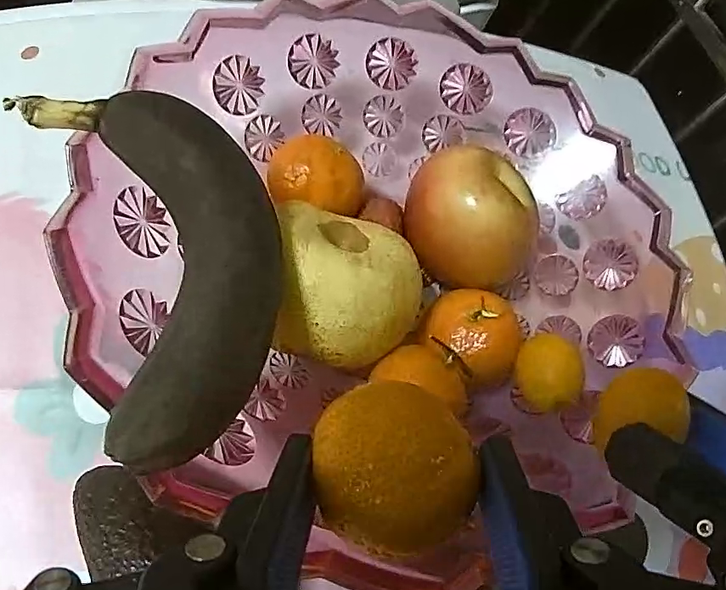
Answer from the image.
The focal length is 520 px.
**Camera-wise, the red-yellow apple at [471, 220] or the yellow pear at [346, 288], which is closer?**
The yellow pear is closer to the camera.

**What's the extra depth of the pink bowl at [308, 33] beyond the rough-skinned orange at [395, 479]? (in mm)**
140 mm, approximately.

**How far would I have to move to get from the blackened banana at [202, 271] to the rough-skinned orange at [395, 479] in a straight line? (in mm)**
I get 83 mm.

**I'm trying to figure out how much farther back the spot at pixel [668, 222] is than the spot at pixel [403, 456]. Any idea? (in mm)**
Estimated 136 mm.

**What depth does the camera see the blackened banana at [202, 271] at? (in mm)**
It's about 145 mm away.

